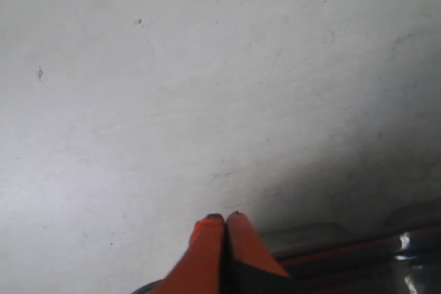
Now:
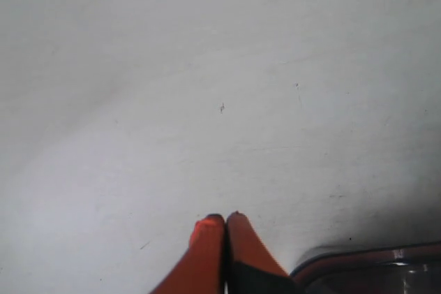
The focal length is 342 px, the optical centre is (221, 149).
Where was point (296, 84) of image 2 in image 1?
[140, 20]
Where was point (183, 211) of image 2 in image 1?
[26, 222]
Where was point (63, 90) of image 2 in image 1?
out of view
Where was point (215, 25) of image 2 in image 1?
out of view
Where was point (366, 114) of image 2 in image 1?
[247, 52]
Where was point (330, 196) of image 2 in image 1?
[214, 176]
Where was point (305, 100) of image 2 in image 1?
[157, 43]
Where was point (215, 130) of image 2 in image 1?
[40, 108]
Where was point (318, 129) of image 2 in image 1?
[183, 85]
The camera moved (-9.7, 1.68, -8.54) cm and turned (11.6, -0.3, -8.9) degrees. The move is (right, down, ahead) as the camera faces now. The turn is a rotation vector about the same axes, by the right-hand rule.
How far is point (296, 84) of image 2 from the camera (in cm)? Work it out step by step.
Same point in image 1: (140, 20)
Lens distortion: small
Without the rotation = (140, 20) rotated by (-11.6, 0.3, 8.9) degrees = (161, 84)
Disparity in x = 161 - 296 = -135 px
Pixels from centre = 161 - 221 = -60 px
Depth = (focal length * move right - pixels from centre * move ahead) / disparity = (342 * (-9.7) - (-60) * (-8.54)) / (-135) = (-3317.4 - 512.4) / (-135) = -3829.8 / (-135) = 28.4 cm
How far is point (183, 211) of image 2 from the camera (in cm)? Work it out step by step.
Same point in image 1: (26, 222)
Lens distortion: small
Without the rotation = (26, 222) rotated by (-11.6, 0.3, 8.9) degrees = (2, 264)
Disparity in x = 2 - 183 = -181 px
Pixels from centre = 2 - 221 = -219 px
Depth = (focal length * move right - pixels from centre * move ahead) / disparity = (342 * (-9.7) - (-219) * (-8.54)) / (-181) = (-3317.4 - 1870.26) / (-181) = -5187.66 / (-181) = 28.7 cm
